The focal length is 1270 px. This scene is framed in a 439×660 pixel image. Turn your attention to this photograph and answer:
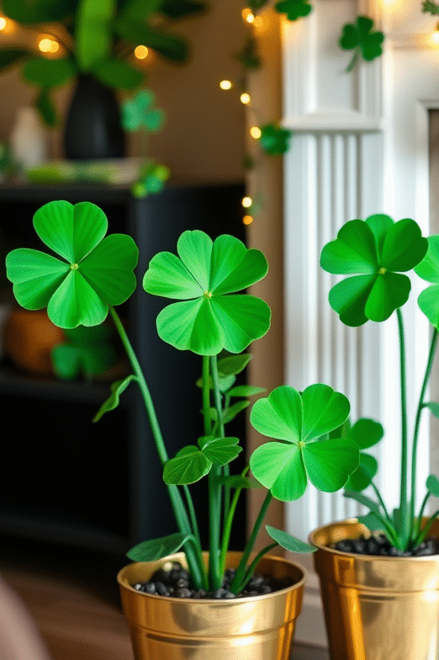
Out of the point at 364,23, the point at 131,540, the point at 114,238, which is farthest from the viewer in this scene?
the point at 131,540

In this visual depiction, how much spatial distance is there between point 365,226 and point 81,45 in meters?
1.04

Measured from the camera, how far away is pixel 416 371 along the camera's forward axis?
2.24 metres

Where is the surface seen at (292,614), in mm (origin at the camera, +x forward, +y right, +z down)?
(1896, 107, 416)

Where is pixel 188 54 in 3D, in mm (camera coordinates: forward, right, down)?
(2811, -69, -617)

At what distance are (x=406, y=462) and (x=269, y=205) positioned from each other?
0.66m

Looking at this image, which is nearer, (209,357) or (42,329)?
(209,357)

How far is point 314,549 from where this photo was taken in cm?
185

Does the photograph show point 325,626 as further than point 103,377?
No

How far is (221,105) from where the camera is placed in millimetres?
2854

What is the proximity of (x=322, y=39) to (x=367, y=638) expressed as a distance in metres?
1.03

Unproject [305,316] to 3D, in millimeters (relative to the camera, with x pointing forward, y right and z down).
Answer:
(2320, 157, -24)

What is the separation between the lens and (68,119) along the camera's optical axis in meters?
2.77

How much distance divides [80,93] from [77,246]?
1.05 metres

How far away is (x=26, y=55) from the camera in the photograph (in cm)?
293

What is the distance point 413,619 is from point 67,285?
0.71 meters

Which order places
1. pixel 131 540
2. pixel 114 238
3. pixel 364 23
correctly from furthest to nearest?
pixel 131 540 → pixel 364 23 → pixel 114 238

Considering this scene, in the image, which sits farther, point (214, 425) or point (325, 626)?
point (325, 626)

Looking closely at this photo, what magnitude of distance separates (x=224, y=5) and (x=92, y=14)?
336 millimetres

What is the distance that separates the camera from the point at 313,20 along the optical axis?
2.24m

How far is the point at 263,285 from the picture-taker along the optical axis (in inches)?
95.9

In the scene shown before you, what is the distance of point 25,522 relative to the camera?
276 cm

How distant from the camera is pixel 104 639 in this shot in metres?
2.43
